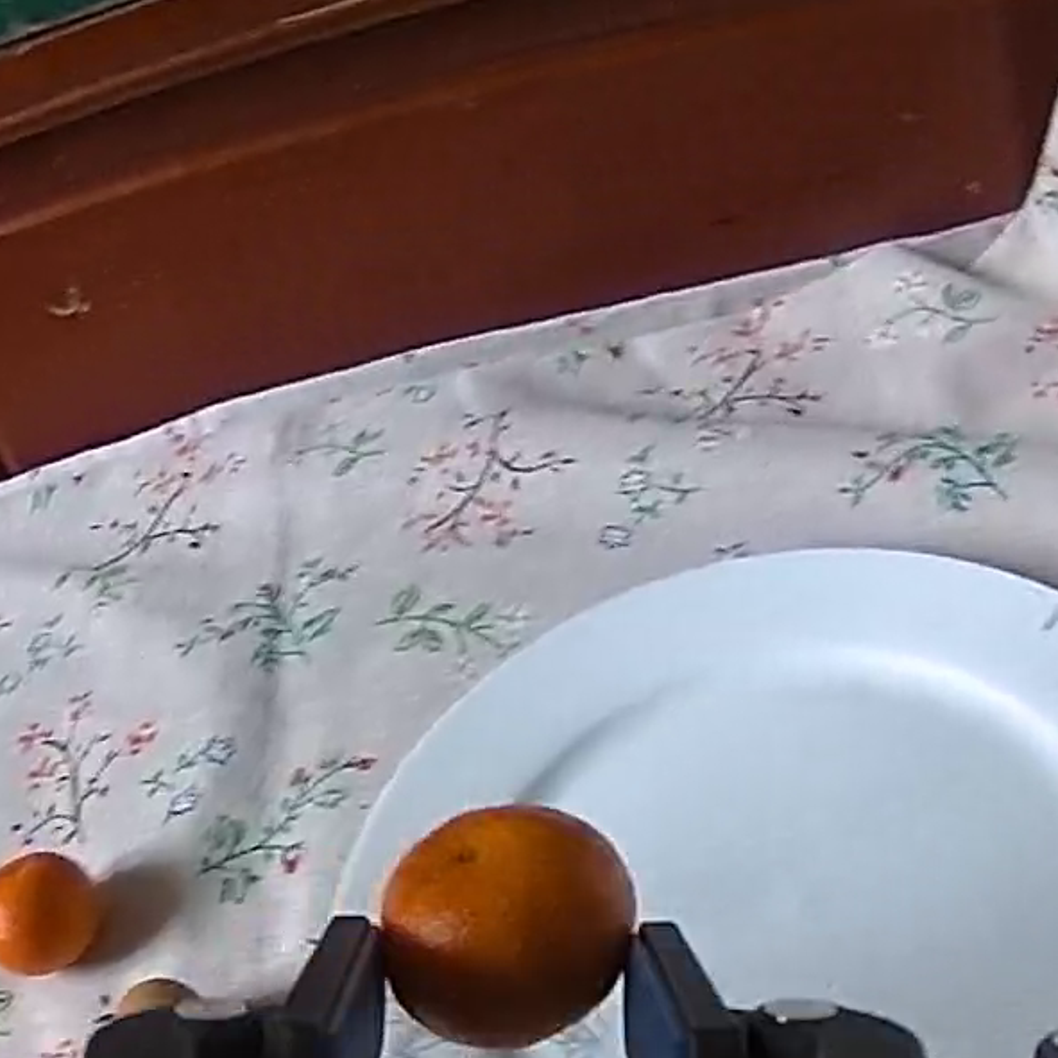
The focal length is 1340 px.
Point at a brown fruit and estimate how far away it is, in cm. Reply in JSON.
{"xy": [509, 917], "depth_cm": 13.8}
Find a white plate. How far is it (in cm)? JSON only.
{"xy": [906, 788], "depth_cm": 29.2}
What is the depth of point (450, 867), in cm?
14.3
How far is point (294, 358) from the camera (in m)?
0.468
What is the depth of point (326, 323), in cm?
45.9
